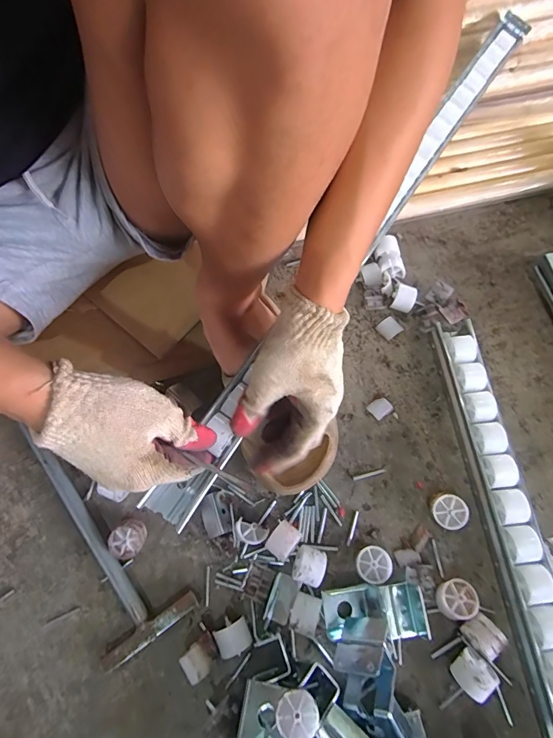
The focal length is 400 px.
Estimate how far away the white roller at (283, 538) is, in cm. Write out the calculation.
Edge pixels: (293, 526), (273, 555)
Actual span ≈ 3.8 cm
Span in pixels = sqrt((293 - 273)^2 + (555 - 526)^2) = 35 px
Distance = focal length * actual span / span in pixels = 400 * 3.8 / 35 = 43.4 cm
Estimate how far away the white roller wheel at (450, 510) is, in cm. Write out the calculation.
Edge pixels: (430, 512), (469, 512)
Actual span ≈ 4.2 cm
Span in pixels = 469 - 430 = 39 px
Distance = focal length * actual span / span in pixels = 400 * 4.2 / 39 = 43.1 cm
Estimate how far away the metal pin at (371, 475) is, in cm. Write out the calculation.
Edge pixels: (352, 479), (385, 470)
Actual span ≈ 3.9 cm
Span in pixels = sqrt((385 - 352)^2 + (479 - 470)^2) = 34 px
Distance = focal length * actual span / span in pixels = 400 * 3.9 / 34 = 45.9 cm
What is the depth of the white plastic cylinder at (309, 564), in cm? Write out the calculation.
Edge pixels: (314, 547), (304, 585)
Actual span ≈ 4.1 cm
Span in pixels = sqrt((314 - 304)^2 + (585 - 547)^2) = 39 px
Distance = focal length * actual span / span in pixels = 400 * 4.1 / 39 = 42.1 cm
